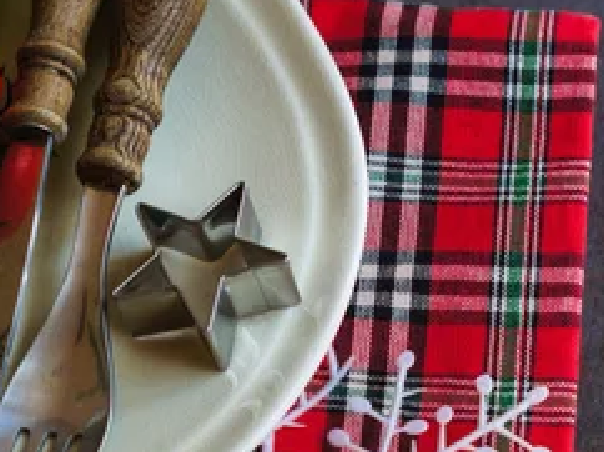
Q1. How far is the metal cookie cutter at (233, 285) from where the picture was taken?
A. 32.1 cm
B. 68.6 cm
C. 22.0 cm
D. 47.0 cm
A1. B

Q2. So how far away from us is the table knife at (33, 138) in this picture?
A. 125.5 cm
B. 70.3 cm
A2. B

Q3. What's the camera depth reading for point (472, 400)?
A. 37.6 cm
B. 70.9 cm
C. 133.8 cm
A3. B

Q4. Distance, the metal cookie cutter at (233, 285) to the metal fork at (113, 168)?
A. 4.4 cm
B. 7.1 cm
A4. A

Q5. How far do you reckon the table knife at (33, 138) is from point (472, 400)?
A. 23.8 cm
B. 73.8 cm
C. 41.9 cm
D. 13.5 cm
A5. D

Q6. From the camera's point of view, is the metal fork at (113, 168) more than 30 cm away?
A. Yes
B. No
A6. A

